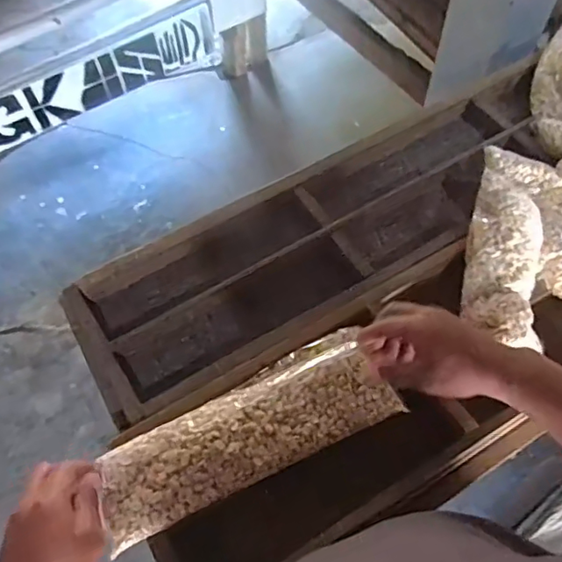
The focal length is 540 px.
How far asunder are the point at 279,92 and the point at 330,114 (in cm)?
25.9

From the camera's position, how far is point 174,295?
0.716m

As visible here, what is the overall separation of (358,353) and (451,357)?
0.103 meters

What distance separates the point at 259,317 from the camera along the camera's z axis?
0.676 metres

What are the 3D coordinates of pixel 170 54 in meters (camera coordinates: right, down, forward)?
(-0.389, -0.800, 1.914)

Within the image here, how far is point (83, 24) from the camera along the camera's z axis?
8.086 feet

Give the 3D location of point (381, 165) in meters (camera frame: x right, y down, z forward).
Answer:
(0.149, -0.171, 0.785)

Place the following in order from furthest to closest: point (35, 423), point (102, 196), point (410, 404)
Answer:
point (102, 196) > point (35, 423) > point (410, 404)

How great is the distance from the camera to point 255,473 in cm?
52.3

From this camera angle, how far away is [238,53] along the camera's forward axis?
86.66 inches

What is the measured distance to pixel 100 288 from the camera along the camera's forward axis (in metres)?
0.683

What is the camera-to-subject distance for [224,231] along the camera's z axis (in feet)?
2.409

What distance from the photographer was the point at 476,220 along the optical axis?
627mm

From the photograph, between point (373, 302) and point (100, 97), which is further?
point (100, 97)

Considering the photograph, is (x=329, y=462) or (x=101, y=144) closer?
(x=329, y=462)

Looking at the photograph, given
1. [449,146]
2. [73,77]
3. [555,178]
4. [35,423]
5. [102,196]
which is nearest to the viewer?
[555,178]

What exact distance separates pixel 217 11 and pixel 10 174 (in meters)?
0.945

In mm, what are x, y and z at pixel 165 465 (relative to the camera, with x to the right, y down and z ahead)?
(-110, 176, 519)

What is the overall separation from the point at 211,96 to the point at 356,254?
169.9cm

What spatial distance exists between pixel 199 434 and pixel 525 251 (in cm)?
40.6

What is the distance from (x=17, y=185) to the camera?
1982 millimetres

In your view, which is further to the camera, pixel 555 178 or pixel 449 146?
pixel 449 146

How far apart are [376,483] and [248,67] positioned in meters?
2.023
